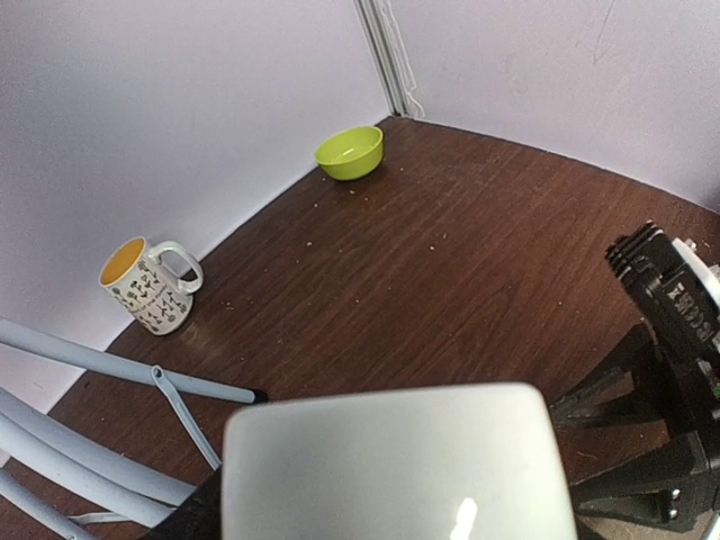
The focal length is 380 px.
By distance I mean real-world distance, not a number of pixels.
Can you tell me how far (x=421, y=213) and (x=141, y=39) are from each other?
1.560 ft

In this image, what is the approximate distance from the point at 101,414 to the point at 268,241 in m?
0.360

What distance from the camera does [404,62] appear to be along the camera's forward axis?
25.89 inches

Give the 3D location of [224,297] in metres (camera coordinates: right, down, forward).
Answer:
(-0.200, 0.022, 0.495)

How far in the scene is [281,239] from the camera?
0.542m

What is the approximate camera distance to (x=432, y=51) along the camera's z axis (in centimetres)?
59.3

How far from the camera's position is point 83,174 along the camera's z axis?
424mm

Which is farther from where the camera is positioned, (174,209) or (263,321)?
(174,209)

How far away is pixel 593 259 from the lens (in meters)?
0.354

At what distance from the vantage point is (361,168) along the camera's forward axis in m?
0.547

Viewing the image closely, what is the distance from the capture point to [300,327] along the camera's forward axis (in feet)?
1.370

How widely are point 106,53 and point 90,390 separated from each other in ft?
1.634

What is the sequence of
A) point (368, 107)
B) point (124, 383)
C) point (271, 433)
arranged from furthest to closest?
point (368, 107) > point (124, 383) > point (271, 433)

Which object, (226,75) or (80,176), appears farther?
(226,75)

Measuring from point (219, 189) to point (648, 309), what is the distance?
0.606 meters

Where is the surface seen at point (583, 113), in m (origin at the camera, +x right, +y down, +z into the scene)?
(0.317, -0.250, 0.465)

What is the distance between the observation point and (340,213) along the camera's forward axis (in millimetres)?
536
